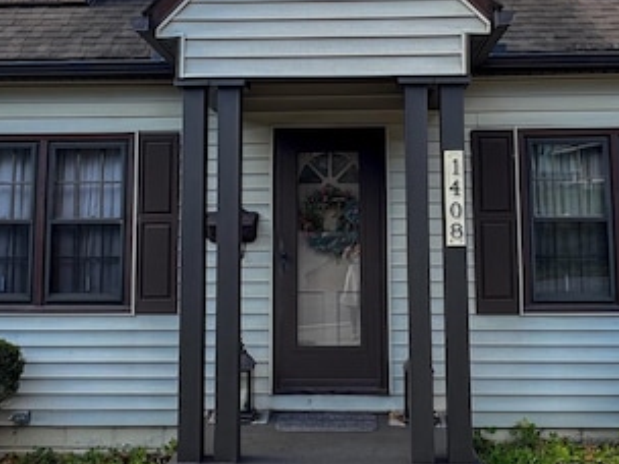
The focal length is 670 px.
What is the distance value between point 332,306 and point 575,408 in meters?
2.06

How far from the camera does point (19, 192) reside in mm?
5655

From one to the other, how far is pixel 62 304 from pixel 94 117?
1534 mm

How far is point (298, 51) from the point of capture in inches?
176

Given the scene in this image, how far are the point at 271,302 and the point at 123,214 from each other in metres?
1.41

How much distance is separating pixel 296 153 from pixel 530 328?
2.39 metres

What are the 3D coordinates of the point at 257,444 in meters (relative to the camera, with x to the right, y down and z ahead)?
(-0.36, 1.49, 4.95)

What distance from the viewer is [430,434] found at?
173 inches

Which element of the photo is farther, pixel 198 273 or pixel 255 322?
pixel 255 322

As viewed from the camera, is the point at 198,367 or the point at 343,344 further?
the point at 343,344

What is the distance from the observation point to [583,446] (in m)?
5.22

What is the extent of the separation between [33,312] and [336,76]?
3.10 meters

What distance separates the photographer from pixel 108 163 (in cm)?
562

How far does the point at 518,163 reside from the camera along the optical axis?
536cm

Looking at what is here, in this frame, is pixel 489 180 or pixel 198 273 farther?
pixel 489 180

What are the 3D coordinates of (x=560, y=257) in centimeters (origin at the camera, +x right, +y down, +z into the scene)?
(203, 19, 540)

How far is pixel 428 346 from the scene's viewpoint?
4.44 meters

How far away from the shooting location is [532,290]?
5358 millimetres

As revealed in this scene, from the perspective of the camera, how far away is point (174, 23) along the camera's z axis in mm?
4499

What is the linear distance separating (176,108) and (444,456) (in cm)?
332

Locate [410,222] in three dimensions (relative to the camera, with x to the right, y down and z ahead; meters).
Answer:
(0.66, -0.07, 4.40)
